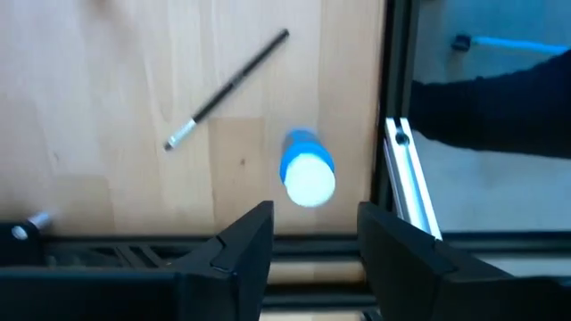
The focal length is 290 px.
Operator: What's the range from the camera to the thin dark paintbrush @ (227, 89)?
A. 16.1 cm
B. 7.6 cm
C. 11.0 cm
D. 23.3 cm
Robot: D. 23.3 cm
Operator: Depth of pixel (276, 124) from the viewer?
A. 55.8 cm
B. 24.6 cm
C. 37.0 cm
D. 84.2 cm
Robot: B. 24.6 cm
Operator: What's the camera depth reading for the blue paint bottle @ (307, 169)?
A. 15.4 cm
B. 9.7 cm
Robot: A. 15.4 cm
